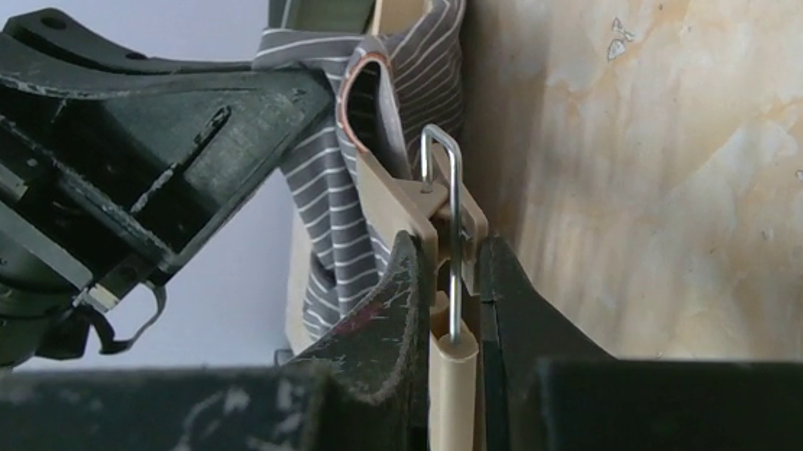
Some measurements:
Left or right of the claw is the grey striped underwear? Answer: left
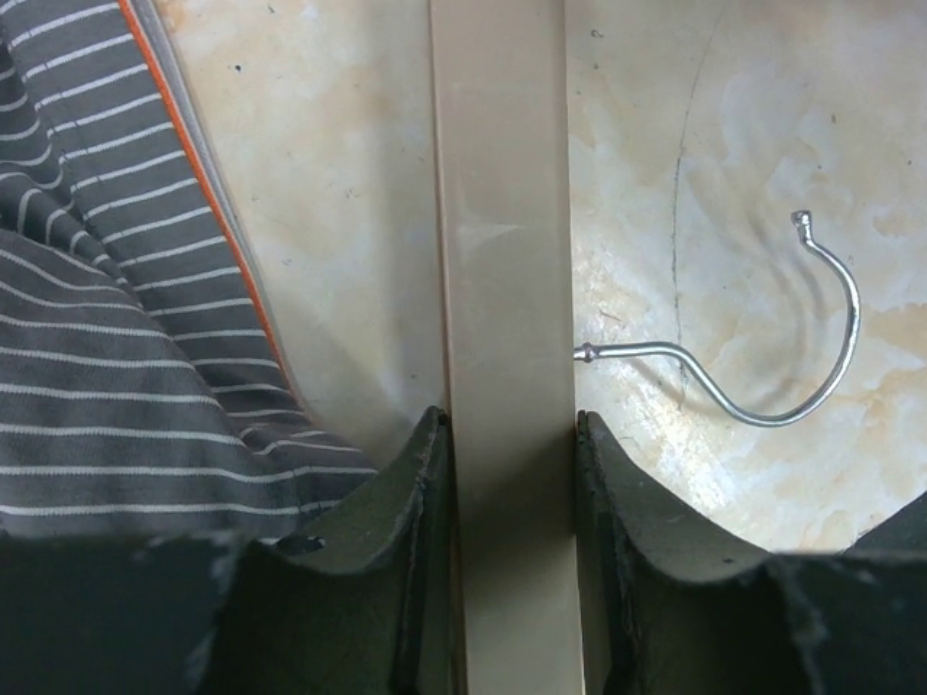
Left or right of the claw is the grey striped underwear? Answer: left
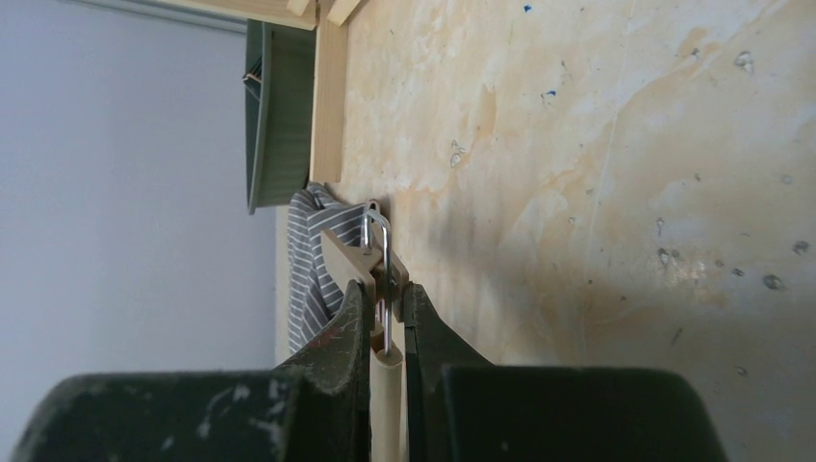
Left or right of the claw is the grey striped underwear? Answer: left
